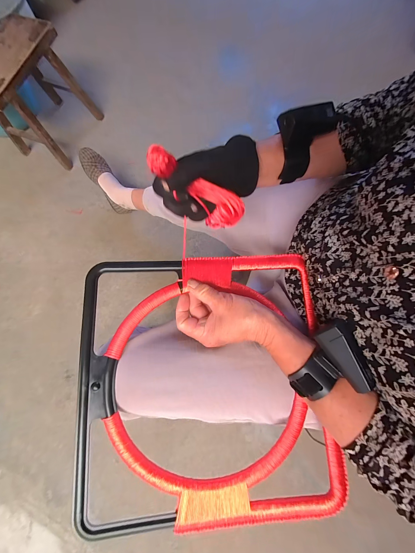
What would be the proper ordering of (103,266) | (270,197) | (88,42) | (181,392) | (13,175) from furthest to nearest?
1. (88,42)
2. (13,175)
3. (270,197)
4. (103,266)
5. (181,392)

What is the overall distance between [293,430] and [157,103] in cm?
128.8

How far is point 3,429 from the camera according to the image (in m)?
0.753

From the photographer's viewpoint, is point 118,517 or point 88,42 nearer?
point 118,517

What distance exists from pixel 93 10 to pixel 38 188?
96.5 cm

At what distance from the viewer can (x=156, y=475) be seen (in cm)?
26.2

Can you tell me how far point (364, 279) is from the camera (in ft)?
0.728

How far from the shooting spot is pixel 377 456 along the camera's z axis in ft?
0.702

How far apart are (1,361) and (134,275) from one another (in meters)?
0.581

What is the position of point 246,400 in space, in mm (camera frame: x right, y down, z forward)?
(51, 163, 286)

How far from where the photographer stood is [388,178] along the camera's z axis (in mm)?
202

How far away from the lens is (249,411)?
11.46 inches

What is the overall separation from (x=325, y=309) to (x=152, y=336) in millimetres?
232

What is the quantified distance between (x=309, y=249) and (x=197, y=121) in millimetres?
1104

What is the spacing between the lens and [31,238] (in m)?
0.914

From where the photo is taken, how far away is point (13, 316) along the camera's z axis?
855mm

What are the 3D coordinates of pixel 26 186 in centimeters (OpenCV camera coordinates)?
(-77.8, -38.7, 94.8)

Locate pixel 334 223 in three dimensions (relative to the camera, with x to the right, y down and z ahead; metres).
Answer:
(0.157, -0.066, 0.274)

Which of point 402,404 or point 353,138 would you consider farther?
point 353,138

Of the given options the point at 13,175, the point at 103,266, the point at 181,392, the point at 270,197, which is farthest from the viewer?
the point at 13,175

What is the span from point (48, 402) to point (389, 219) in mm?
1040

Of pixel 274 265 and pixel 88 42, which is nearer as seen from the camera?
pixel 274 265

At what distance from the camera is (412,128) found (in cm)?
19.9
